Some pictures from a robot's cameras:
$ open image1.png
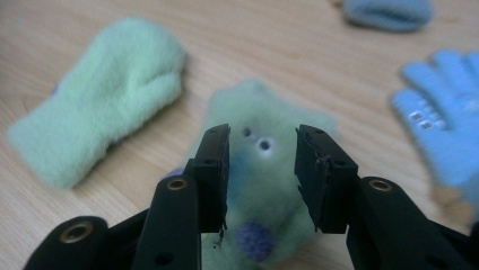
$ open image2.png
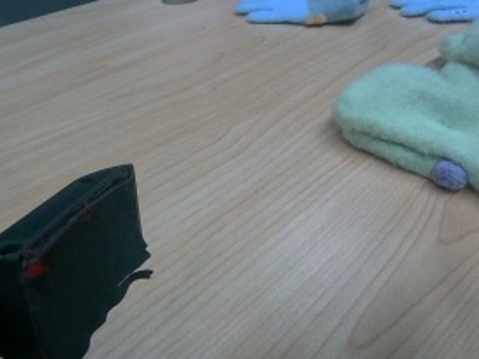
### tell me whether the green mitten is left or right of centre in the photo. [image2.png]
Right.

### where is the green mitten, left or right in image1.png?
Left.

